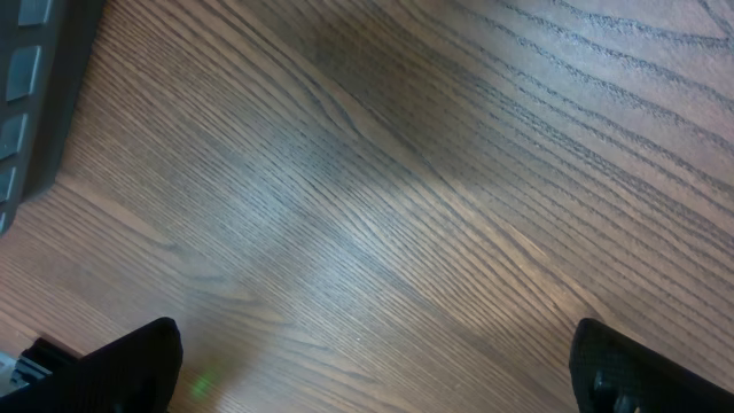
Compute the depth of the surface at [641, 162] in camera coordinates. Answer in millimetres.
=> 180 mm
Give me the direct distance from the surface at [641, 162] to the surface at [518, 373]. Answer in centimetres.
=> 16.3 cm
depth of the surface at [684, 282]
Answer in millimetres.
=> 206 mm
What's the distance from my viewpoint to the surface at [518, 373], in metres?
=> 0.260 m
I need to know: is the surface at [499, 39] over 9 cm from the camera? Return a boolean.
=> True
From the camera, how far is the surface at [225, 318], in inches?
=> 11.3 in
